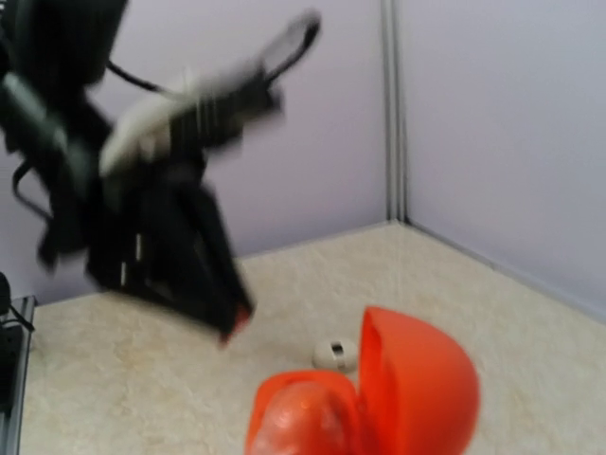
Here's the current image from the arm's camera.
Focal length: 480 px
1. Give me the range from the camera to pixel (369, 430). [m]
That's 0.075 meters.
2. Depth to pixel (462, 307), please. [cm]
About 65.2 centimeters.
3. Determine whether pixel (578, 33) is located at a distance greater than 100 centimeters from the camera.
no
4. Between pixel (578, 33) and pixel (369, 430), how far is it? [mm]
roughly 675 millimeters
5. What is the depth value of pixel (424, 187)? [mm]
The depth is 953 millimeters.
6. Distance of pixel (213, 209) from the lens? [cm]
About 27.4 centimeters from the camera.
